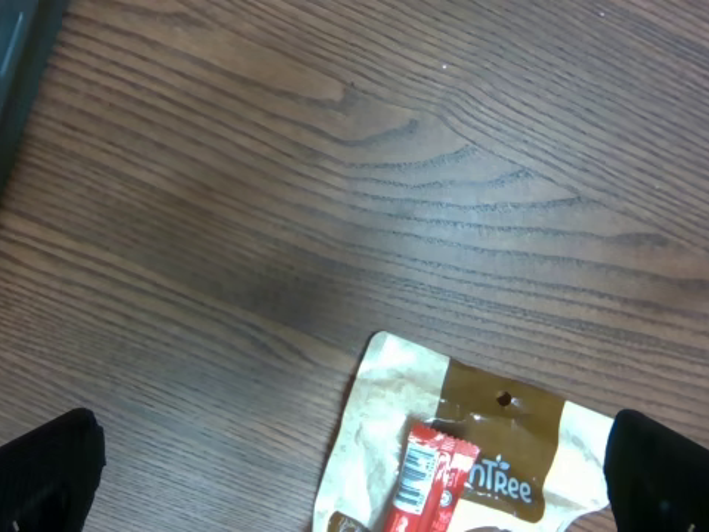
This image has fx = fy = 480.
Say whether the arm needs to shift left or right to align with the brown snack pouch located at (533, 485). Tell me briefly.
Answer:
Right, that's it.
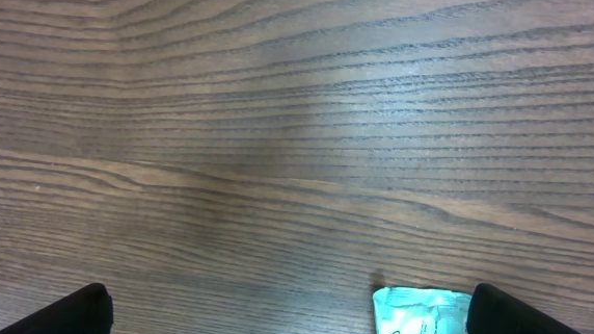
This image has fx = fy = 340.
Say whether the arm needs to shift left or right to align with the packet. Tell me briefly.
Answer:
Right, that's it.
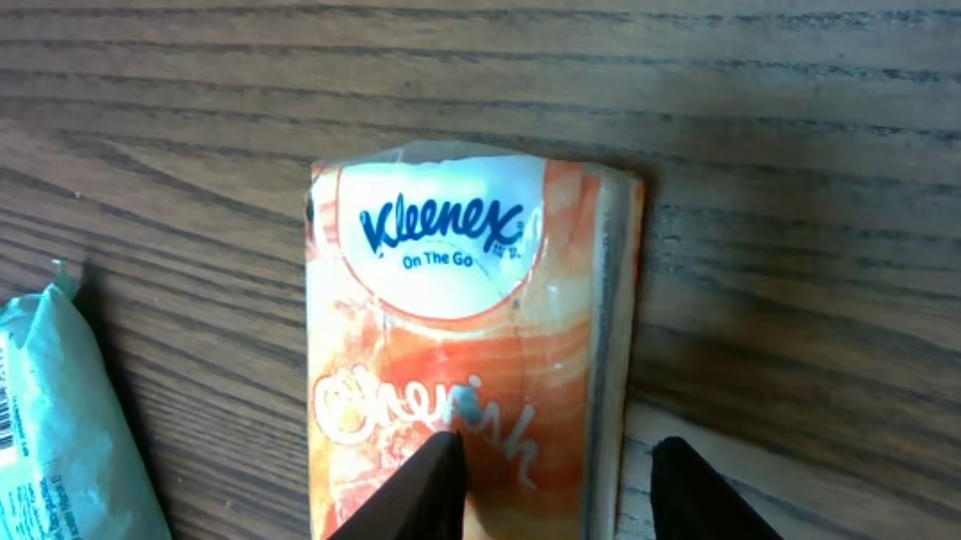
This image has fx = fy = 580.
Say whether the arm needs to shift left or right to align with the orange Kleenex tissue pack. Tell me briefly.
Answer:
Left, that's it.
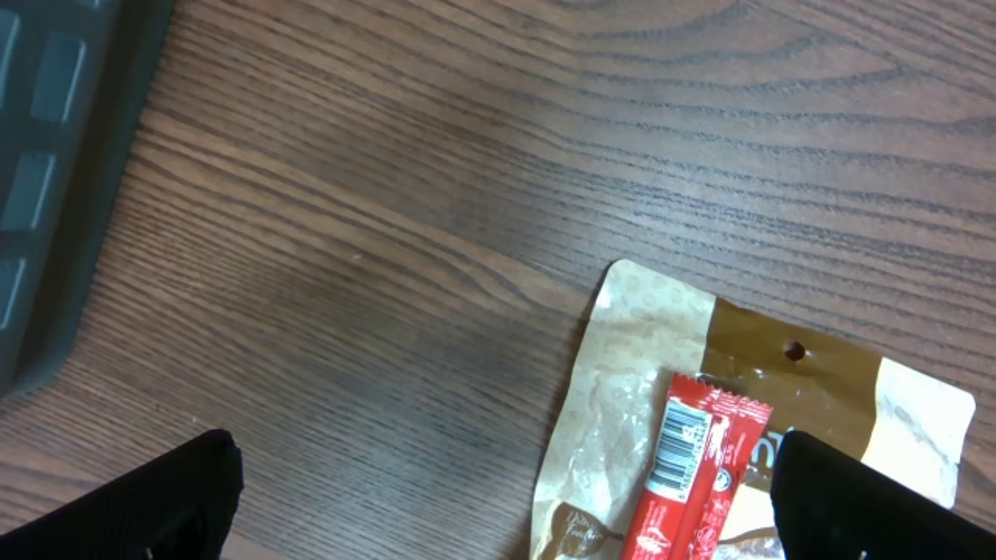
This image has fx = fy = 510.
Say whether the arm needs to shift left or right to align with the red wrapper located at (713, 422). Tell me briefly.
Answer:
Right, that's it.
